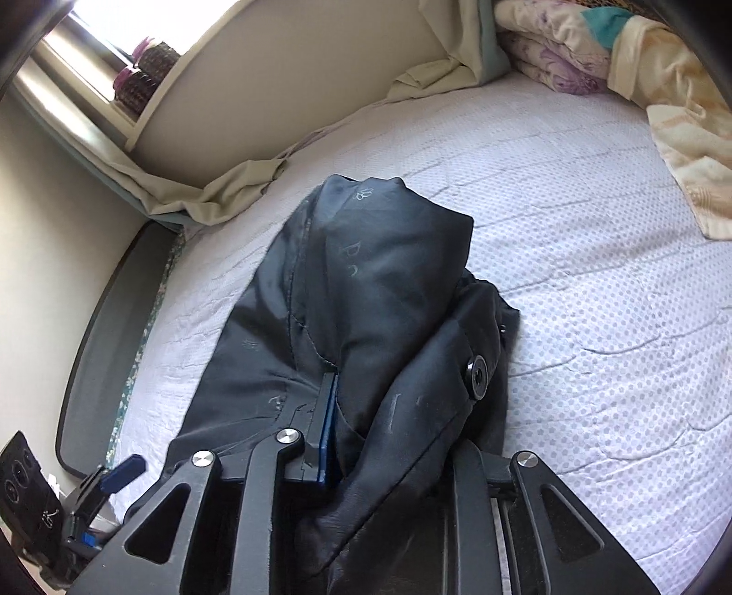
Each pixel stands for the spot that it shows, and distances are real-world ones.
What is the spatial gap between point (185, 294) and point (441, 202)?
0.735 m

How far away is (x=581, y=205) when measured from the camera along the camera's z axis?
0.617ft

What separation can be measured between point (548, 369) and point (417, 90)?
673 mm

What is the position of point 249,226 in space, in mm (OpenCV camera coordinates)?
(-276, -210, 628)

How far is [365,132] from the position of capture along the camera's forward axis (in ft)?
1.804

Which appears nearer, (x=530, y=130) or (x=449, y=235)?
(x=449, y=235)

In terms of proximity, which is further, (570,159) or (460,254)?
(570,159)

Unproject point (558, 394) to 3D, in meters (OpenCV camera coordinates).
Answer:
(0.128, 0.054, 0.145)

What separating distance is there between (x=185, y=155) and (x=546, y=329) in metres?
1.125

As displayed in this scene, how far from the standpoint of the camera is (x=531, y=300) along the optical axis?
188 mm

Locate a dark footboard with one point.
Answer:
(105, 348)

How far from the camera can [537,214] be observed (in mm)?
214

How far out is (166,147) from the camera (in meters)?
0.702

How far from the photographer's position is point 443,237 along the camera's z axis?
0.100 meters

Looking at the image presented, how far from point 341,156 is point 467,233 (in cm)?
53.9

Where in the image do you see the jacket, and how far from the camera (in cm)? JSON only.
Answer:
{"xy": [366, 284], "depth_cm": 9.5}

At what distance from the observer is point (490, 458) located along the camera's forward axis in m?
0.072

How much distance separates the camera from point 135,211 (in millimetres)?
902

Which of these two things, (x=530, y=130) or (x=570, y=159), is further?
(x=530, y=130)
